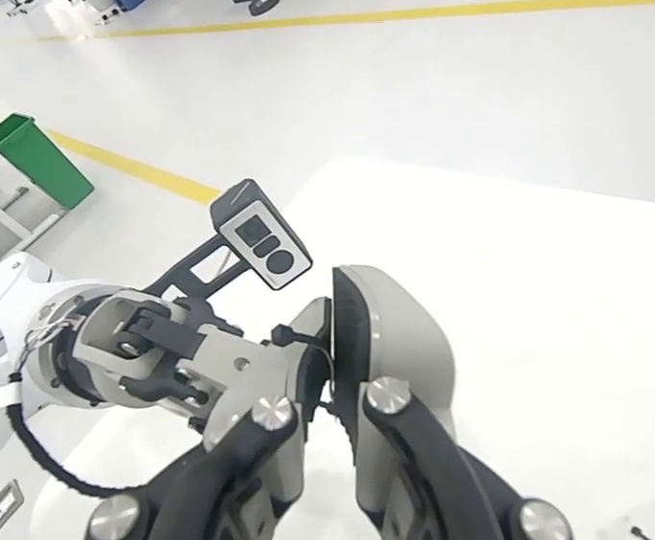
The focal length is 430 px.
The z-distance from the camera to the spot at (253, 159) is 2110 mm.
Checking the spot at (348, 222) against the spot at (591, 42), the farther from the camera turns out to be the spot at (591, 42).
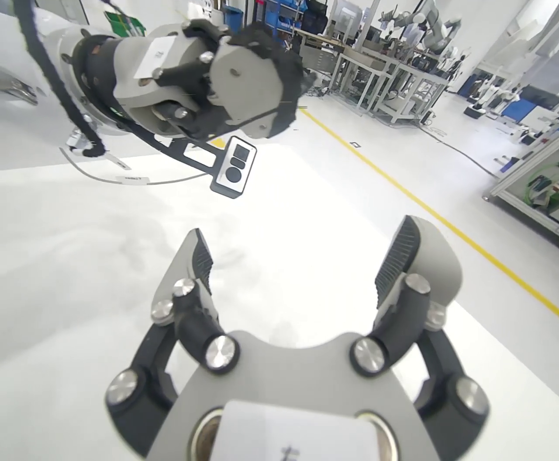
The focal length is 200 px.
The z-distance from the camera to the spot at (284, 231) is 367 mm.
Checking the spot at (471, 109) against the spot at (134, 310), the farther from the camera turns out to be the spot at (471, 109).
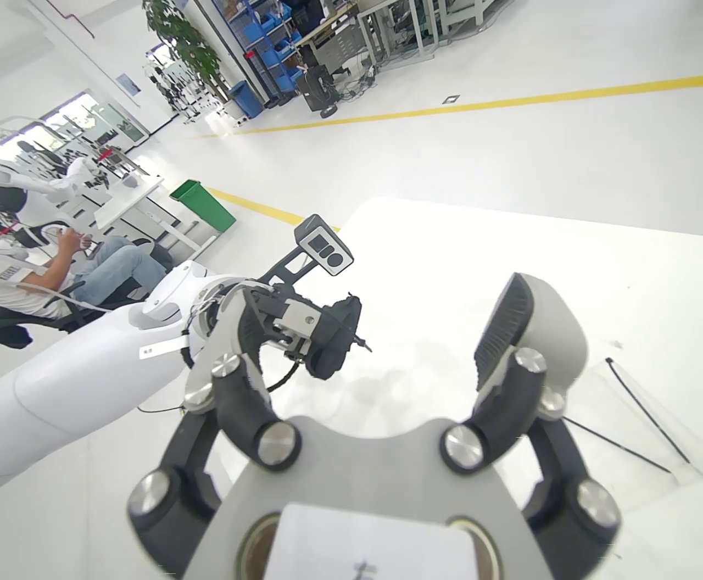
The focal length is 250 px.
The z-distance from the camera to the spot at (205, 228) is 2675 mm.
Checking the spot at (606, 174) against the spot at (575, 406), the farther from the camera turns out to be the spot at (606, 174).
